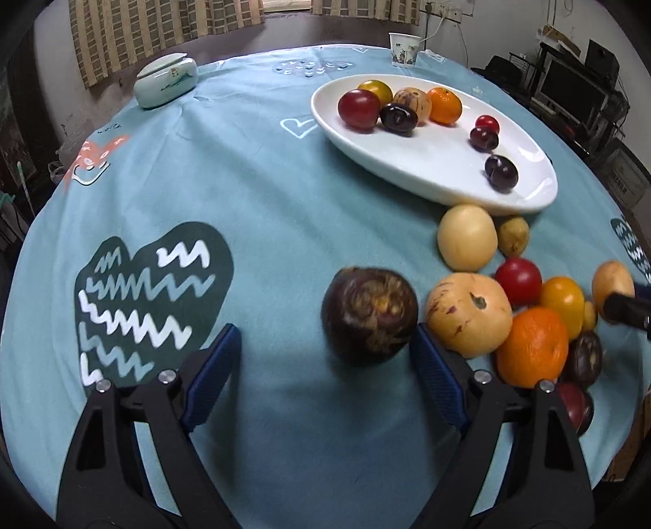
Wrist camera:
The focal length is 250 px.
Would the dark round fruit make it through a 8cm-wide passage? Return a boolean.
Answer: true
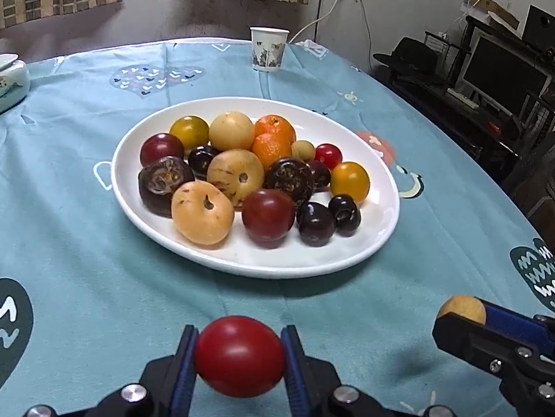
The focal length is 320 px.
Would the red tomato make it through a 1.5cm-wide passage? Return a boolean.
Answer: false
